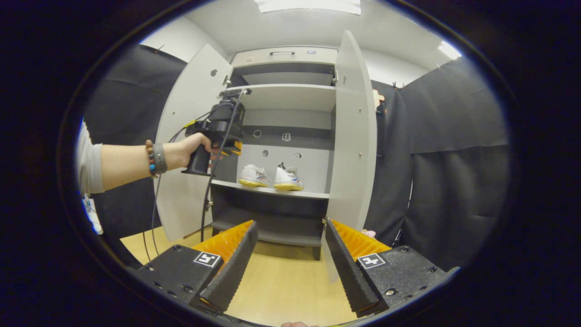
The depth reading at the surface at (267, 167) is 79.1 centimeters.
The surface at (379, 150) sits 96.6 centimeters from the camera.
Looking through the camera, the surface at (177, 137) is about 33.4 centimeters away.
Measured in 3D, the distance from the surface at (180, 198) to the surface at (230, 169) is 38.6 centimeters.
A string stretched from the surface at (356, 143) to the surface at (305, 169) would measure 50.3 centimeters.
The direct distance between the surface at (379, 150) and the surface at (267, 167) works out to 84.8 centimeters.
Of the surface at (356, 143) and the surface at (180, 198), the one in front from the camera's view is the surface at (356, 143).
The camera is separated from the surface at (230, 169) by 73.1 centimeters.
